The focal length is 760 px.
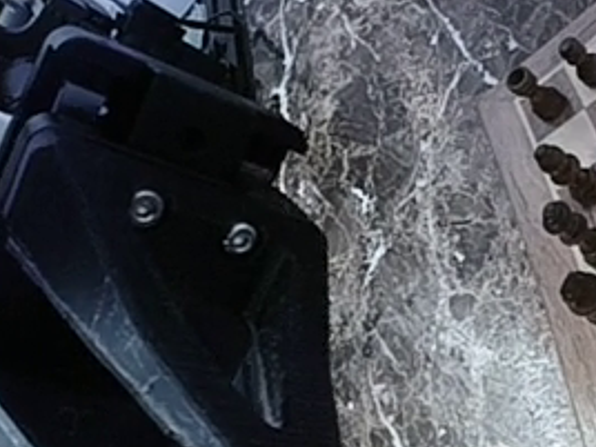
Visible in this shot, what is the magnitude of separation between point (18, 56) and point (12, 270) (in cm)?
12.6

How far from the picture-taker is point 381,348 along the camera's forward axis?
1.402 feet

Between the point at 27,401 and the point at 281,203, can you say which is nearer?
the point at 27,401

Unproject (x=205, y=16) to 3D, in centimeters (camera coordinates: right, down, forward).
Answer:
(-10.2, -22.9, 81.9)

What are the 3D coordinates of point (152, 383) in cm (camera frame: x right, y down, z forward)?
(-2.1, 2.3, 10.7)

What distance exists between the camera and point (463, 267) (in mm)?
403

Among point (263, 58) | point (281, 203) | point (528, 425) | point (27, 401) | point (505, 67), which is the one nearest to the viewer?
point (27, 401)

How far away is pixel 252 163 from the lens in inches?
6.91

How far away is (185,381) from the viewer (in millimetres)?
106

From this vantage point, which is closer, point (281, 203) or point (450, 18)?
point (281, 203)

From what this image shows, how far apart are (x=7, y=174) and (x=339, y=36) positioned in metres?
0.480

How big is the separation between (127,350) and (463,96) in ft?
1.234

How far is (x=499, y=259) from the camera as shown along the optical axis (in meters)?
0.385

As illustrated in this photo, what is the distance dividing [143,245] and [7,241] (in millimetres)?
30

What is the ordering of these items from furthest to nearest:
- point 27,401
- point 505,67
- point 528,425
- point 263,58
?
point 263,58 → point 505,67 → point 528,425 → point 27,401

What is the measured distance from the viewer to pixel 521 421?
0.338m

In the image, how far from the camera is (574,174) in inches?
12.10

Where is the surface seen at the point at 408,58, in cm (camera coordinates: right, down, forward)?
(7.5, -11.1, 50.8)

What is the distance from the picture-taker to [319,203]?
0.525 meters

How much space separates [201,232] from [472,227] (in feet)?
0.929

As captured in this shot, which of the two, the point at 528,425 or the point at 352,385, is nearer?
the point at 528,425

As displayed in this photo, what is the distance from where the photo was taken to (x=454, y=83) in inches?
18.21

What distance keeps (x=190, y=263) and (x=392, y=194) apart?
33.3cm
